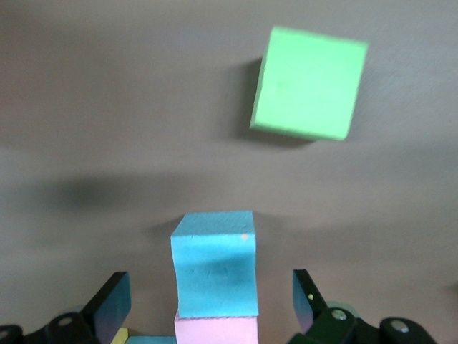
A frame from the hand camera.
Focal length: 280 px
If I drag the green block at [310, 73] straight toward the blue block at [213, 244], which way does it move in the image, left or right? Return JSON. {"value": "left"}
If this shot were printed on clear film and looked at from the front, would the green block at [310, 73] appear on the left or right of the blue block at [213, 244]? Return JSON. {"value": "right"}
